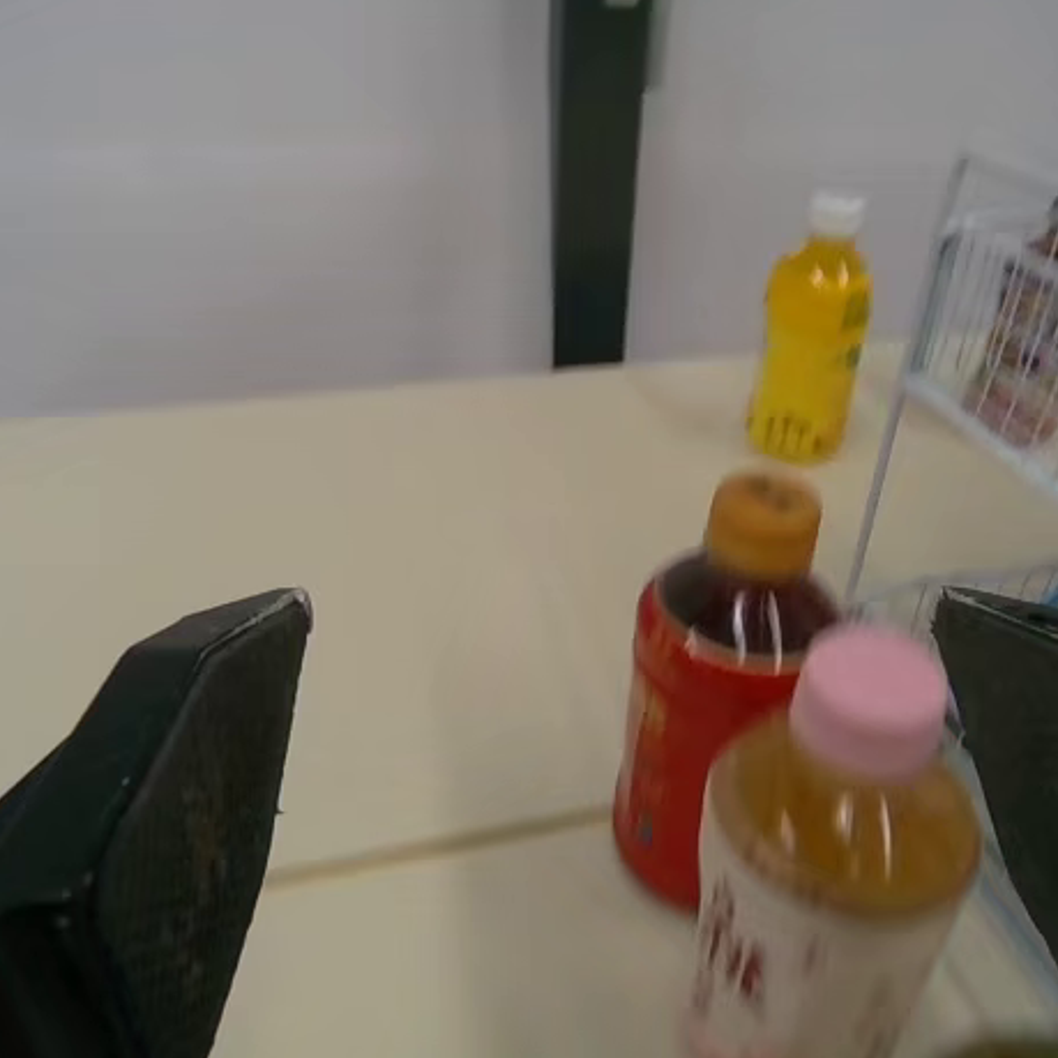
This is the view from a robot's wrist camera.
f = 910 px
<question>If this photo were printed as a transparency, would the yellow bottle at (814,303) appear on the left or right when viewed face-up?</question>
<answer>right</answer>
<question>Would making a life-size cutout of the yellow bottle at (814,303) as large as the cap at (867,713) really is require scaling it up?</question>
<answer>no</answer>
<question>If the robot must push one through a tight opening, which is the riskier choice, the yellow bottle at (814,303) or the cap at (867,713)?</question>
<answer>the yellow bottle</answer>
<question>For someone being photographed and looking back at this camera, is the yellow bottle at (814,303) on their left or right?</question>
<answer>left</answer>
<question>Is the claim 'the red bottle at (734,609) is not on the left side of the photo' correct?</question>
<answer>yes</answer>
<question>Towing the yellow bottle at (814,303) and the cap at (867,713) away from the lens together, is the yellow bottle at (814,303) the trailing one?</question>
<answer>no</answer>
